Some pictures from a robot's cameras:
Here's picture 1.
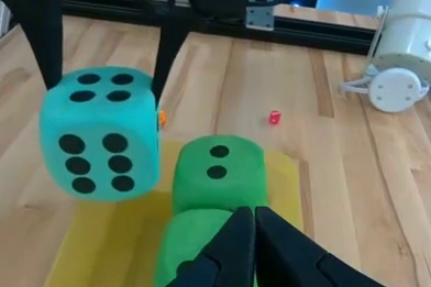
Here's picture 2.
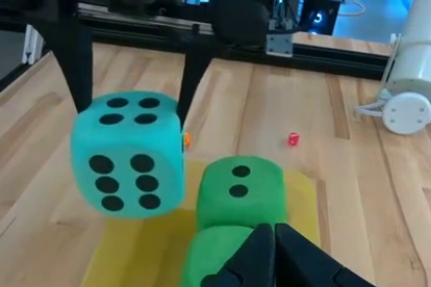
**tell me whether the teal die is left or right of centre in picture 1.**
left

